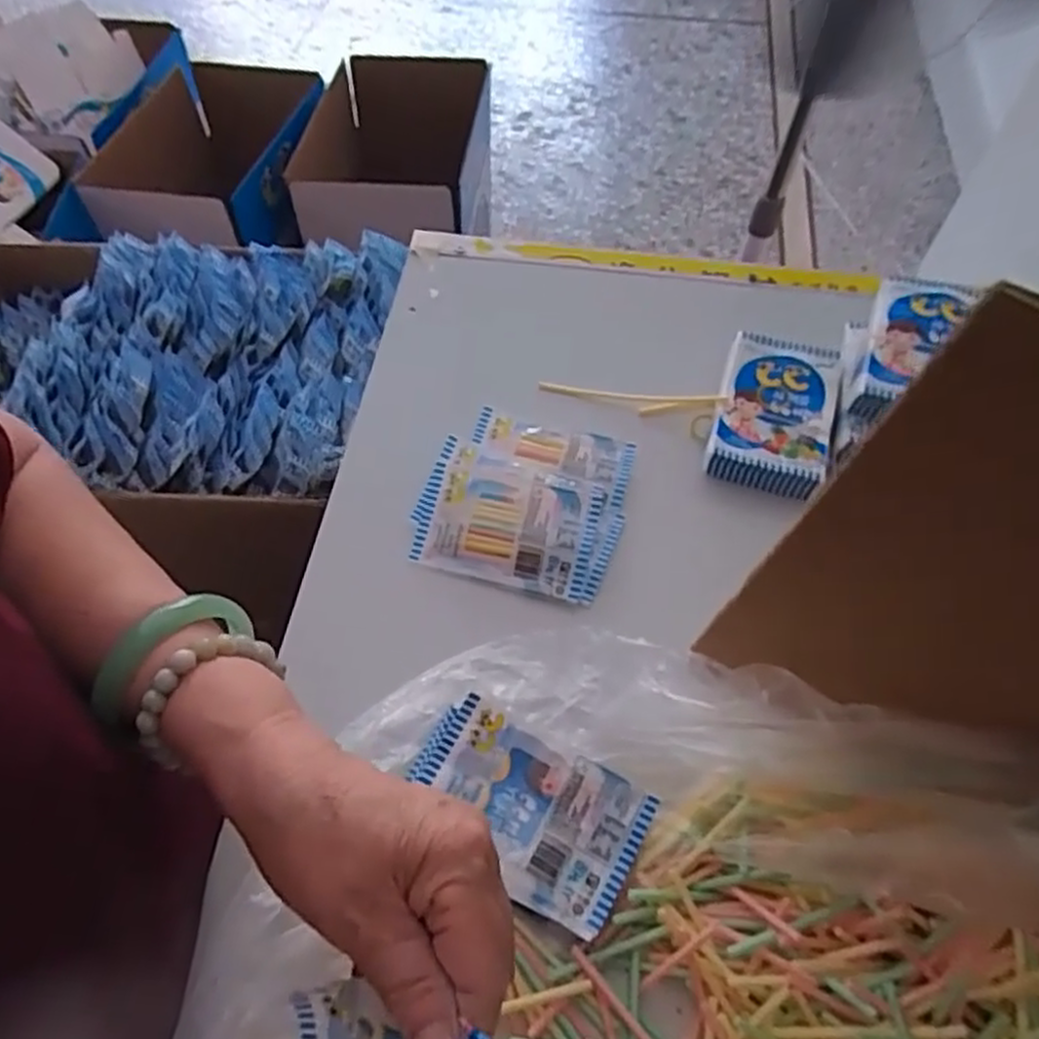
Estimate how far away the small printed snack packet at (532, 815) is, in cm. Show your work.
Edge pixels: (417, 750), (630, 873)
Real size ≈ 11.7 cm
Size in pixels = √((630 − 417)² + (873 − 750)²) = 246 px
Focal length ≈ 760 px
Distance from the camera = focal length × real size / size in pixels = 760 × 11.7 / 246 = 36.1 cm
